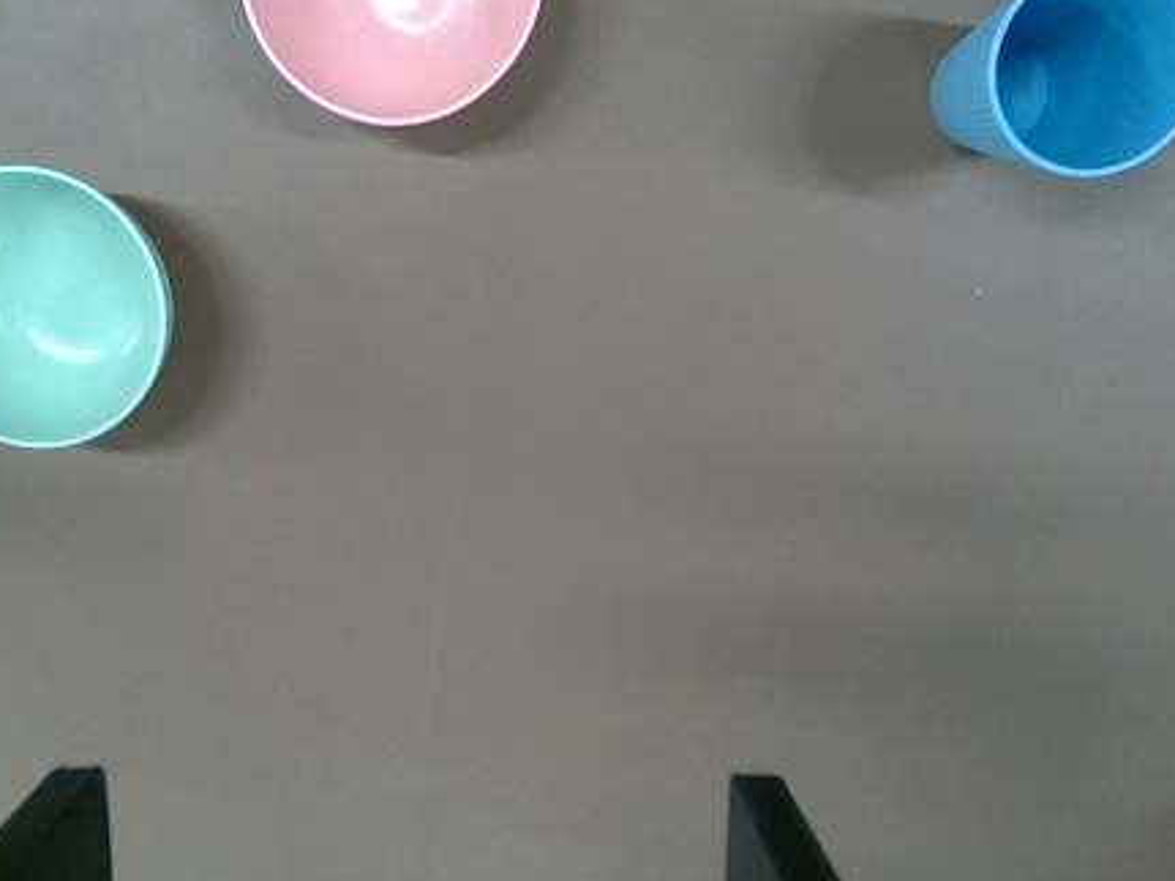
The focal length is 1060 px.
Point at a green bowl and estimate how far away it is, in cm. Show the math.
Location: (28, 285)
Endpoints: (31, 167), (31, 445)
Span in pixels = 445 - 167 = 278 px
Actual span ≈ 13.5 cm
Depth = focal length × actual span / span in pixels = 1060 × 13.5 / 278 = 51.5 cm
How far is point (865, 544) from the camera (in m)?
0.55
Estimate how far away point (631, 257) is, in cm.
53.0
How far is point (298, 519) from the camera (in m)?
0.57
